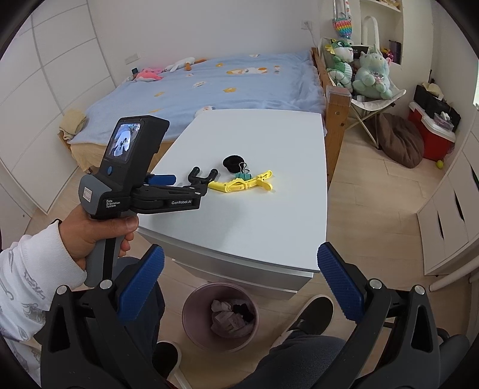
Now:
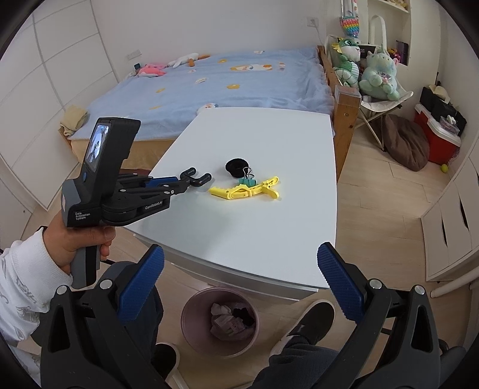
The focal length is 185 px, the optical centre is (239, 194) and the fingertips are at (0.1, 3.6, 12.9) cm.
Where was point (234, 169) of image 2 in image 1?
[231, 165]
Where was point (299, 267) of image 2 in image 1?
[296, 253]
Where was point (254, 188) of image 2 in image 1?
[249, 181]
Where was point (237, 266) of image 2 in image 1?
[236, 253]
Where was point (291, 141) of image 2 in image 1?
[284, 139]
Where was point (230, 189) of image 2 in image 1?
[227, 183]
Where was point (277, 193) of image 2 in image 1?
[271, 185]
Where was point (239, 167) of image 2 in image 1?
[235, 163]
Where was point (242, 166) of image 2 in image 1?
[238, 162]
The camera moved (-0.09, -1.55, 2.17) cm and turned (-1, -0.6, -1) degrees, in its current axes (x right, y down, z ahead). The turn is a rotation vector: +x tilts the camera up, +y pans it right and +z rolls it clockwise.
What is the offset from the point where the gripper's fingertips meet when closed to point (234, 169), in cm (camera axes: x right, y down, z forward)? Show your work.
In image 1: (231, 165)
Lens distortion: small
With the camera's turn undone = (231, 165) rotated by (1, 0.6, 1) degrees = (233, 162)
Parallax in y = 162 − 169 = -7 px, too small to triangulate
Depth ≈ 28.7 cm
Right of the camera = (x − centre x) × depth ÷ focal length = (234 − 239) × 28.7 ÷ 185 = -0.8 cm
Down from the camera = (y − centre y) × depth ÷ focal length = (169 − 194) × 28.7 ÷ 185 = -3.9 cm
From the fingertips = (right, down, depth) − fingertips = (-0.8, -3.9, 28.7) − (0.1, 3.6, 12.9) = (-0.9, -7.5, 15.8) cm
Between the fingers? no
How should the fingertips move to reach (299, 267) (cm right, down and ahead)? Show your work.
In image 1: (296, 253)
Lens distortion: too large to triangulate
Depth ≈ 19.8 cm
Right of the camera ≈ 7.1 cm
Down from the camera ≈ 8.7 cm
From the fingertips = (right, down, depth) − fingertips = (7.1, 8.7, 19.8) − (0.1, 3.6, 12.9) = (7.0, 5.1, 6.9) cm
Between the fingers? no
